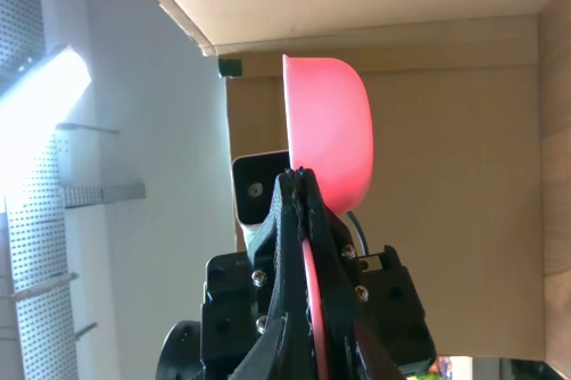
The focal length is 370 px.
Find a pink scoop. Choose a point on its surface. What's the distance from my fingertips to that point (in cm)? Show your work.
Where the fingertips would meet: at (318, 335), depth: about 9.5 cm
Pink scoop: at (327, 99), depth: about 14.0 cm
Forward = object depth - fingertip depth = 14.0 - 9.5 = 4.5 cm
Right of the fingertips: about 0.3 cm
Down from the fingertips: about -7.3 cm
Distance = sqrt(forward^2 + right^2 + down^2) = sqrt(4.5^2 + 0.3^2 + (-7.3)^2) = 8.6 cm
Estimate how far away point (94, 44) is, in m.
2.638
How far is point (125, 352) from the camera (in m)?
2.776
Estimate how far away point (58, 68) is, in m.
1.846
